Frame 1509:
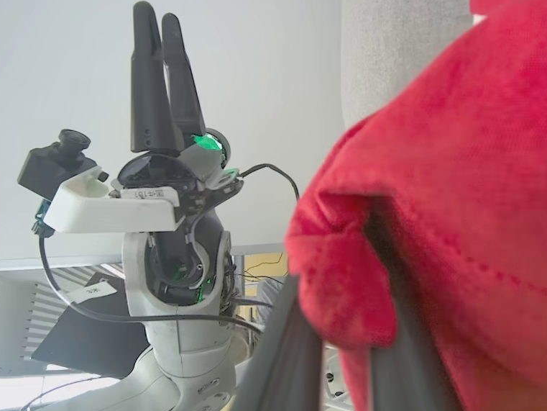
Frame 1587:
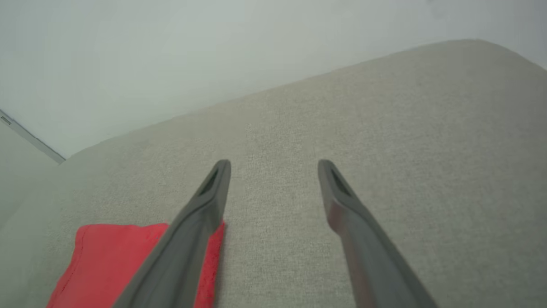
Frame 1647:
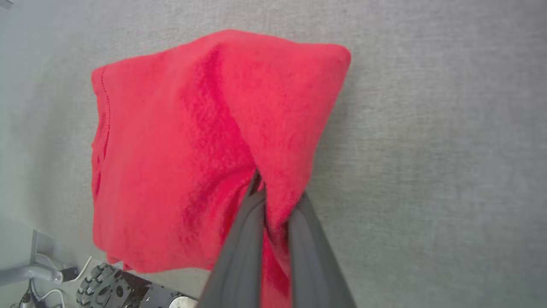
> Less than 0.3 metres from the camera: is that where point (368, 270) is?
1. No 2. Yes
2.
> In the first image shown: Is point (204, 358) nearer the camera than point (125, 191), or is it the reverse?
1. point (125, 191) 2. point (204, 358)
1.
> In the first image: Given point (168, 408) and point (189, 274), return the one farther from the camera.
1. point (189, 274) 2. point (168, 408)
2.
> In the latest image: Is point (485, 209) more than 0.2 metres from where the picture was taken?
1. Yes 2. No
2.
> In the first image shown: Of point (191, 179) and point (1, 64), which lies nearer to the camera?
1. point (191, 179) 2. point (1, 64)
1.
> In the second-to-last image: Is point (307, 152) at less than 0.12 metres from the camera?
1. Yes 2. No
2.
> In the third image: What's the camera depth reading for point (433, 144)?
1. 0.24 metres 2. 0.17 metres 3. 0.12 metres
3.
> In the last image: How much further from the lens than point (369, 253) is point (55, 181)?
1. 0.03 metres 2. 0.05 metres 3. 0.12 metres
3.
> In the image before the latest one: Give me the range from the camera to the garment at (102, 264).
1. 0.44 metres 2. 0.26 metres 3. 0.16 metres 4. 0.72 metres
2.
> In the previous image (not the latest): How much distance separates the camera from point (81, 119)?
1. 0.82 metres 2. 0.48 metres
1.
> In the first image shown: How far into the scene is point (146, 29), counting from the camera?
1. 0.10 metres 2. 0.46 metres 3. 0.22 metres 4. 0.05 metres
3.
